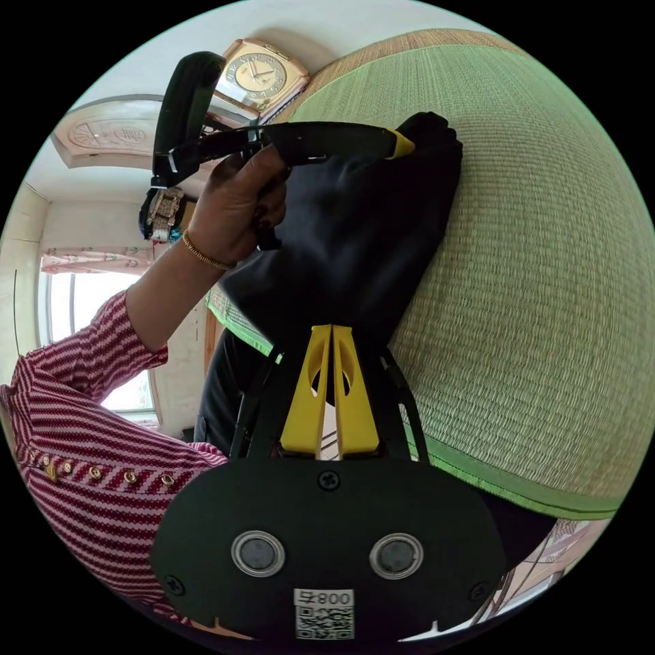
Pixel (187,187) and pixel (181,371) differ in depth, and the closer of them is pixel (187,187).
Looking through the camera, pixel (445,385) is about 15.6cm away.
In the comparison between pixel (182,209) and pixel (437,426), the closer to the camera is pixel (437,426).
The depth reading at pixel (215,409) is 35.7cm.
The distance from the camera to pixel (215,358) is 43.4cm.
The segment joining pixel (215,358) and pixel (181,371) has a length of 303.9cm.
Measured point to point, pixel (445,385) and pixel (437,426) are 4.1cm apart.
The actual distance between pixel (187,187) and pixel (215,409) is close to 226.4cm.
